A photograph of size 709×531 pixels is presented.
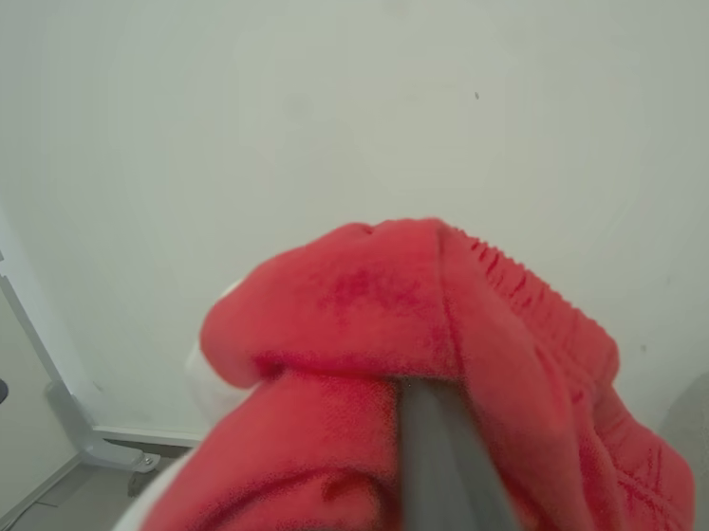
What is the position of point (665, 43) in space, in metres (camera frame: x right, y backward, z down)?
(0.303, -0.404, -0.216)

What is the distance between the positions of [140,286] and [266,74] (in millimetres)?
460

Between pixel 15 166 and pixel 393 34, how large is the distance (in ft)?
2.38

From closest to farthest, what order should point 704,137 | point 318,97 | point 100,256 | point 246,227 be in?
1. point 704,137
2. point 318,97
3. point 246,227
4. point 100,256

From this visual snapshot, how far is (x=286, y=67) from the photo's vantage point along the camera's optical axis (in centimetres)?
56.7

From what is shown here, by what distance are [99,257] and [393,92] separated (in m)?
0.62

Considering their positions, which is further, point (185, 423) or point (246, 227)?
point (185, 423)

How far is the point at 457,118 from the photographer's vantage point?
511 mm

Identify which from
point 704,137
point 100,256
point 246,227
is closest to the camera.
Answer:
point 704,137

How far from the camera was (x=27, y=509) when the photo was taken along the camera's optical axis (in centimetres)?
93.2

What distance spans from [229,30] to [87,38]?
24.3 cm

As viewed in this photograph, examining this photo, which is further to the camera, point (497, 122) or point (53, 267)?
point (53, 267)

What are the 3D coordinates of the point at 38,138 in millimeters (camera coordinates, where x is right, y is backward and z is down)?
(-525, -783, -211)

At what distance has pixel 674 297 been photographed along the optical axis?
498mm

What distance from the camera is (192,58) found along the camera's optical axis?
61.1cm

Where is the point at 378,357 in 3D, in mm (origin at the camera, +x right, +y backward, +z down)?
(4, -72, 14)

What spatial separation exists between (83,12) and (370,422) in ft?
2.60

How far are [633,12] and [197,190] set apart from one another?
0.60m

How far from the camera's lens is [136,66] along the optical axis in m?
0.65

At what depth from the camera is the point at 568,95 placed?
0.46 metres

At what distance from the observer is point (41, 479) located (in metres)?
0.95

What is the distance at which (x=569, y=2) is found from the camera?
421 millimetres

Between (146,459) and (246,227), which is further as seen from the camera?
(146,459)
